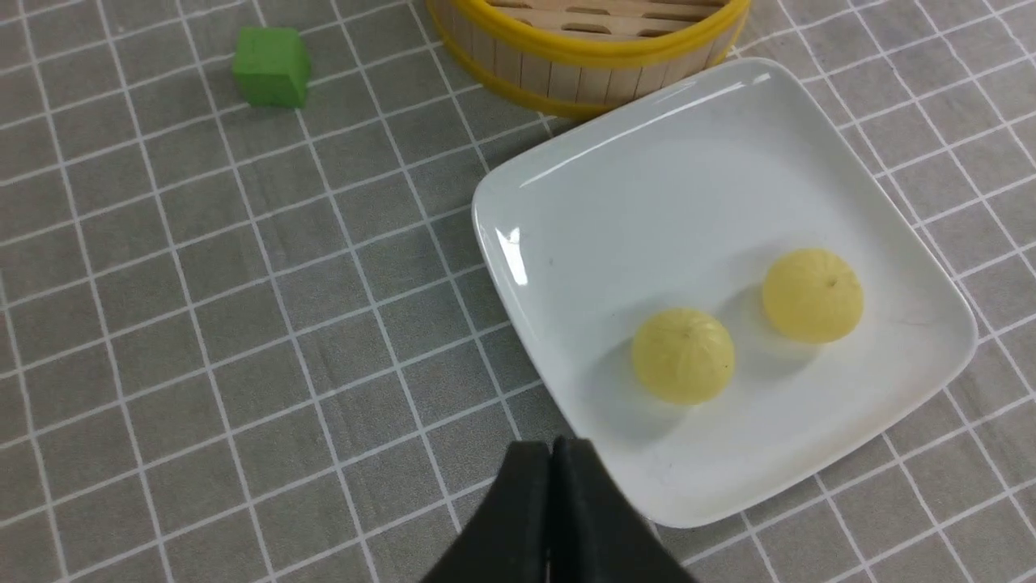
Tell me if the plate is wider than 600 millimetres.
No
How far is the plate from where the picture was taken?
465 millimetres
